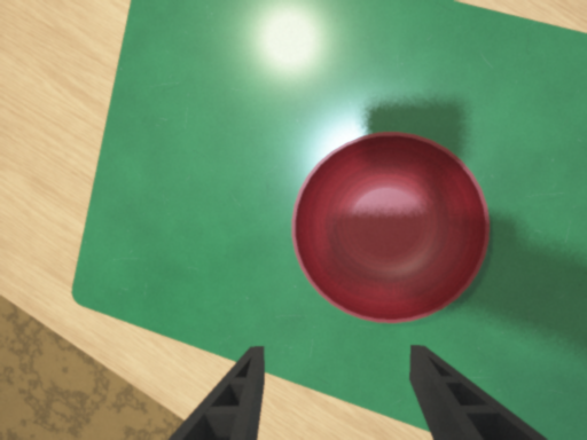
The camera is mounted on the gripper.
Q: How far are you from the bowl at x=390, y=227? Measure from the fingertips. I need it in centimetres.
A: 30 centimeters
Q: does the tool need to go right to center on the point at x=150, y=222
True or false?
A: false
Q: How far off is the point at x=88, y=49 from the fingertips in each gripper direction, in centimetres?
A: left by 22 centimeters, up by 15 centimeters, forward by 35 centimeters
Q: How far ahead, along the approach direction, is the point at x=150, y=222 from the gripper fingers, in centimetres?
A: 33 centimeters
